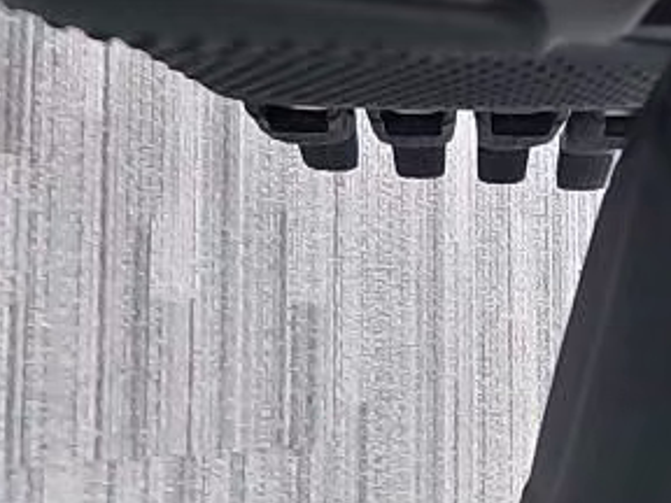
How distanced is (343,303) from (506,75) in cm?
57.6

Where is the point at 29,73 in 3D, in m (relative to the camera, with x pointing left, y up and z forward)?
(0.226, 0.135, 0.597)

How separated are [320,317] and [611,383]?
577mm

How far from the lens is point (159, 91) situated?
2.021 ft

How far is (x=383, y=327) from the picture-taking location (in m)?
0.65

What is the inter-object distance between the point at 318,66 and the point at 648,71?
3.4cm

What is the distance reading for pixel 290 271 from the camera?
63.2 centimetres

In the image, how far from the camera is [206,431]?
23.99 inches

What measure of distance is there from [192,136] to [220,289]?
130 millimetres

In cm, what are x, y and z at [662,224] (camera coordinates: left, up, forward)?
(-2.8, 0.2, 5.6)

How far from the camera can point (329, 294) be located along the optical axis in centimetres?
63.9

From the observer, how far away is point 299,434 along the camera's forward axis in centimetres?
62.7

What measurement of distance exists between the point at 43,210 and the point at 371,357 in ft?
0.94

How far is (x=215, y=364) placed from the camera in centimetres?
61.5

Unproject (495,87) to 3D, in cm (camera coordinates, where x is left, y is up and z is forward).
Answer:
(-1.7, 1.8, 7.4)

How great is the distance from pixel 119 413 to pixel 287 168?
24.0cm

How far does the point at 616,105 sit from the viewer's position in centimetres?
7.3

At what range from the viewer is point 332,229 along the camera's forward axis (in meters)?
0.64
